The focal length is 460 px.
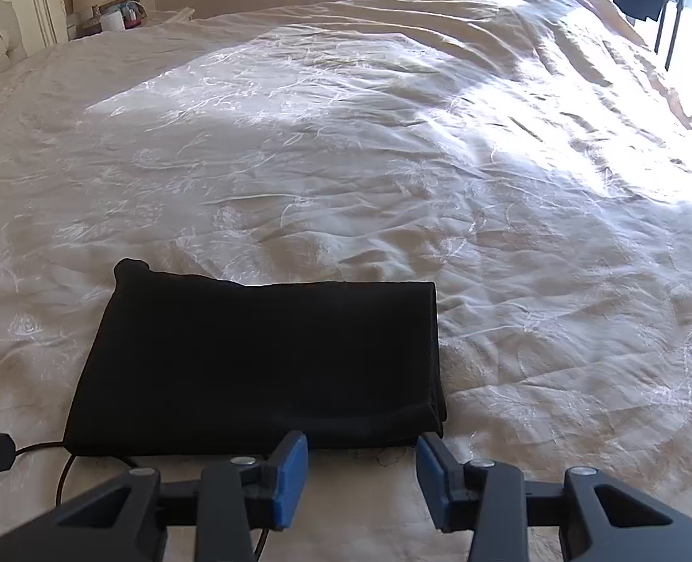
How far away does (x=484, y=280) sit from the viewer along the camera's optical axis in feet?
1.454

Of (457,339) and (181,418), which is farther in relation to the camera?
(457,339)

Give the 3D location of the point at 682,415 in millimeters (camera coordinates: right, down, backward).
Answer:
(288, 108, -308)

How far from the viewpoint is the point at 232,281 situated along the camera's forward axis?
45.9 centimetres

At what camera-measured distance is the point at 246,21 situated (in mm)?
1248

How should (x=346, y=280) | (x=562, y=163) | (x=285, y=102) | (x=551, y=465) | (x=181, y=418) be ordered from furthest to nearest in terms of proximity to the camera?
1. (x=285, y=102)
2. (x=562, y=163)
3. (x=346, y=280)
4. (x=181, y=418)
5. (x=551, y=465)

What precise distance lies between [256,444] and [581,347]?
28.9 cm

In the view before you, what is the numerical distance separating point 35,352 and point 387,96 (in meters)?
0.673

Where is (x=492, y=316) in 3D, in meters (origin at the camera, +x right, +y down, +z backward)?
(0.135, 0.031, -0.411)

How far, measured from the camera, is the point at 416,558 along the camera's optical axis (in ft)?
0.866

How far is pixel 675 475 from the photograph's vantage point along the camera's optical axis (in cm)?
27.3

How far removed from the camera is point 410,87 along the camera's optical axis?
0.801m

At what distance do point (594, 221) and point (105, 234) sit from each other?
60.0 cm

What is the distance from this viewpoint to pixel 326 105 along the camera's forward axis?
75.9 cm

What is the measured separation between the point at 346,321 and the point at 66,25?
80.78 inches

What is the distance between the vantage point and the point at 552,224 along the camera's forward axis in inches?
19.46

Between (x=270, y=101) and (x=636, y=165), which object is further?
(x=270, y=101)

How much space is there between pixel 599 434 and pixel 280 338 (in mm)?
279

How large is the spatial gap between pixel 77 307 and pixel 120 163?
1.045 ft

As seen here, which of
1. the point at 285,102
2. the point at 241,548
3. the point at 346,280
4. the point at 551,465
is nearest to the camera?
the point at 241,548

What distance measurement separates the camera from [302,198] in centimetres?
54.2

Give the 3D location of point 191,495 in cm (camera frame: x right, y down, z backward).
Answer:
(-3.0, 4.0, -7.8)
